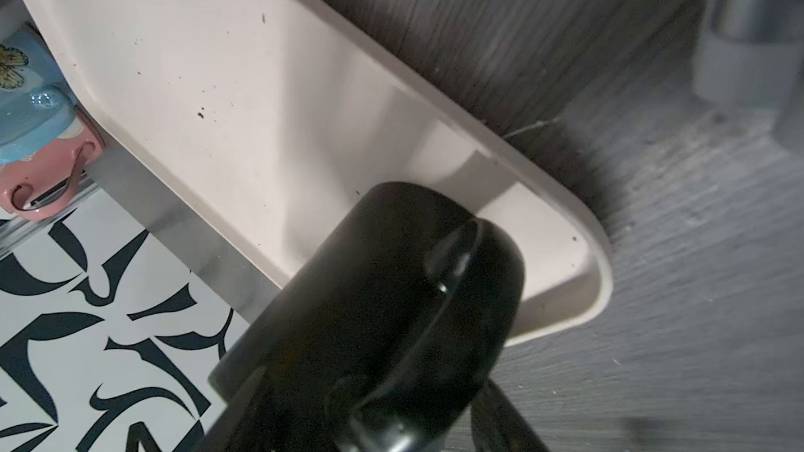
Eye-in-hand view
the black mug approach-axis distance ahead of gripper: 2.1 cm
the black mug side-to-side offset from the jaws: Left by 0.1 cm
